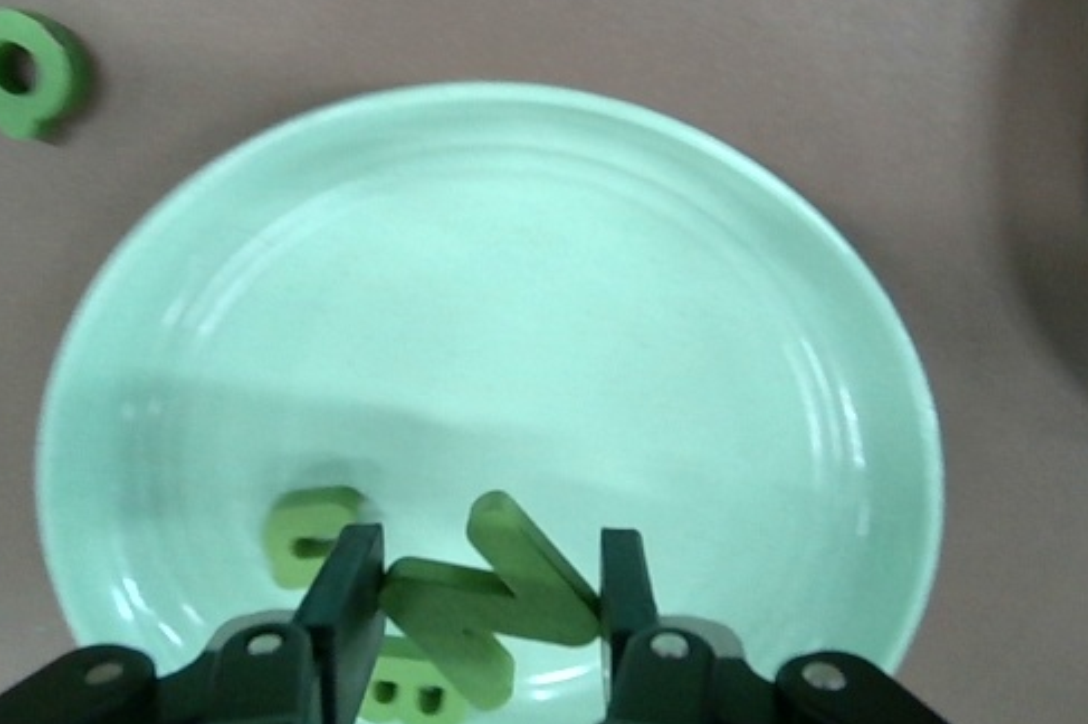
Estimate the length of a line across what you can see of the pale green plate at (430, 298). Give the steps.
Actual span ≈ 18.0 cm
Edges: (53, 374), (924, 380)
Apparent span = √((924 − 53)² + (380 − 374)²) = 871 px
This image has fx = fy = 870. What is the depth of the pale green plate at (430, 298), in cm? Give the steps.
Distance from the camera = focal length × actual span ÷ apparent span = 870 × 18.0 ÷ 871 = 18.0 cm
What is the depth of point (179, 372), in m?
0.20
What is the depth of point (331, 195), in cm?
18.3
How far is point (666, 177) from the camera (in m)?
0.18
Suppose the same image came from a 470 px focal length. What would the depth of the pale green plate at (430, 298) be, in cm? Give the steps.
Distance from the camera = focal length × actual span ÷ apparent span = 470 × 18.0 ÷ 871 = 9.7 cm
